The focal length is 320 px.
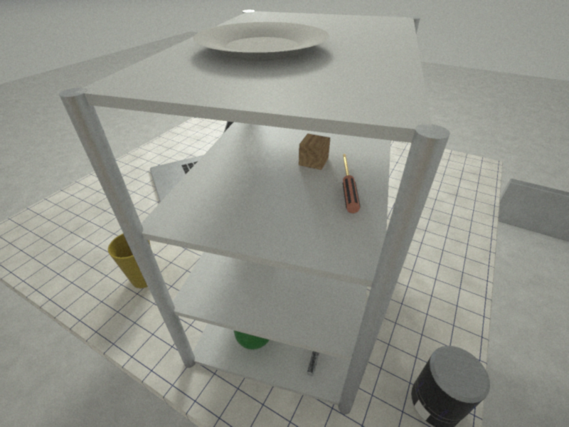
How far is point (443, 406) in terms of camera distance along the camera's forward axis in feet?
1.389

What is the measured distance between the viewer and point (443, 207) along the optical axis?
0.854m

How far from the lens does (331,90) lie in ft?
0.811

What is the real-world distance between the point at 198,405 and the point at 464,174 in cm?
93.7

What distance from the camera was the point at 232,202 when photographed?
0.381m

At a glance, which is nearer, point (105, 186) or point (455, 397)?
point (105, 186)

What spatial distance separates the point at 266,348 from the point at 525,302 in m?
1.396

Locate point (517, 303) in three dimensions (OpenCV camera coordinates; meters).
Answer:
(1.022, 0.395, 1.397)

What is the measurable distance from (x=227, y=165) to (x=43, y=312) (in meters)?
0.516

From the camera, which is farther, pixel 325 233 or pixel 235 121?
pixel 325 233

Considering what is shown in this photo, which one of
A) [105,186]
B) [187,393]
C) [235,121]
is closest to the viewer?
[235,121]

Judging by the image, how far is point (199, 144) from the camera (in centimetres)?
113.1

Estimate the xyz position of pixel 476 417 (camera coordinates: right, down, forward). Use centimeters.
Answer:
(28.8, 30.6, 47.8)

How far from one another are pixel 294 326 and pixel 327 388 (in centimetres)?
16.0

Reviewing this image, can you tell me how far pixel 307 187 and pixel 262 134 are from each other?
0.529 ft

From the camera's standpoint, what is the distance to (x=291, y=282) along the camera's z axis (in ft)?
1.558

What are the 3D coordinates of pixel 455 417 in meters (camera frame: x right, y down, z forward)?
(0.232, 0.276, 0.431)

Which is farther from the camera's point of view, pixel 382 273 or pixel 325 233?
pixel 325 233

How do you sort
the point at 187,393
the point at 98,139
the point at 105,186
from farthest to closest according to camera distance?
1. the point at 187,393
2. the point at 105,186
3. the point at 98,139

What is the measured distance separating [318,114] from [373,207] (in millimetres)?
189

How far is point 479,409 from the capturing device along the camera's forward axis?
486 millimetres

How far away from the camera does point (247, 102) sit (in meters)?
0.228

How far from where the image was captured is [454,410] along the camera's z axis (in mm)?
418
